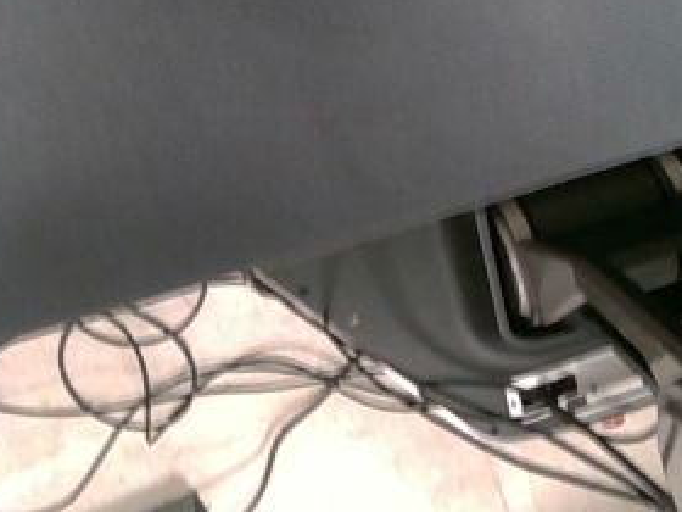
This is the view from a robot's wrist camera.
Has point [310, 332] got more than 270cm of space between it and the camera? no
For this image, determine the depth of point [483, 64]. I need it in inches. Estimated at 6.4in.
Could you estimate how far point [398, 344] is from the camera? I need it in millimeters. That's 891mm.
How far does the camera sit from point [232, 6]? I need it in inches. Estimated at 5.9in.
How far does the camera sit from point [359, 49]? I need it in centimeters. Close to 15.7cm.
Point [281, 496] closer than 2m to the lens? yes
